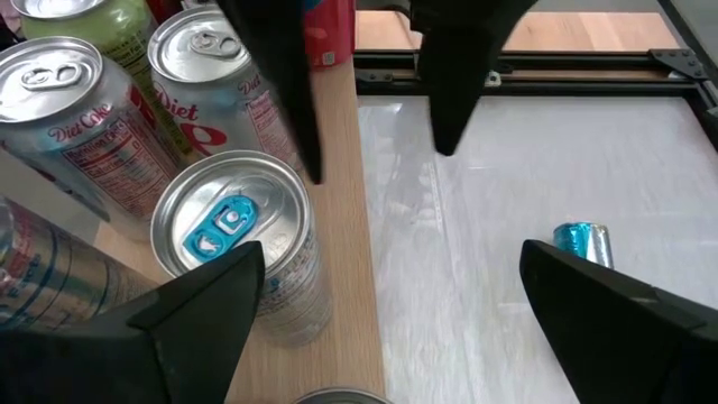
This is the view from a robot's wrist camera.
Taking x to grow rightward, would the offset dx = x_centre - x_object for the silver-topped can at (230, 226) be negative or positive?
positive

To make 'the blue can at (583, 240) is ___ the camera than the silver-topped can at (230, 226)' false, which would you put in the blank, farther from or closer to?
closer to

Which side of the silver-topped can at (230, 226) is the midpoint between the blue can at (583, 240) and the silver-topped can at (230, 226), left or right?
right

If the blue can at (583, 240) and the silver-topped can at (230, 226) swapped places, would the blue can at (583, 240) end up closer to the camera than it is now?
yes

